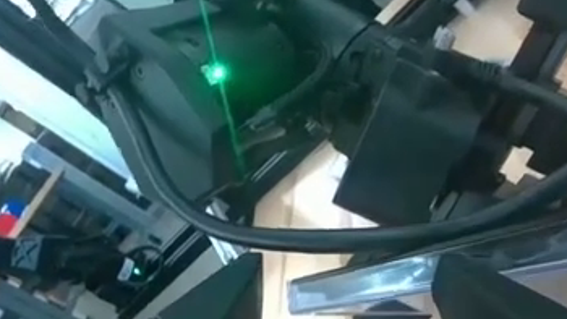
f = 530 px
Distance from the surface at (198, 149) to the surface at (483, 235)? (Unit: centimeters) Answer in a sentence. The estimated distance from the surface at (198, 149) to the surface at (483, 235) is 9 centimeters.
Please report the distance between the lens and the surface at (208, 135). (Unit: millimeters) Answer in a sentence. The surface at (208, 135) lies at roughly 168 millimeters from the camera.
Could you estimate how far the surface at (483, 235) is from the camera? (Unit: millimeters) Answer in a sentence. The surface at (483, 235) sits 121 millimeters from the camera.
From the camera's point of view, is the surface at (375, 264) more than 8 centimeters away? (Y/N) Y.
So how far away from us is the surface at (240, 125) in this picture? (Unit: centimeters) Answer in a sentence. Along the camera's viewing axis, the surface at (240, 125) is 17 centimeters out.
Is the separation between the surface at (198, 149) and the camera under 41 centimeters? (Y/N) Y.
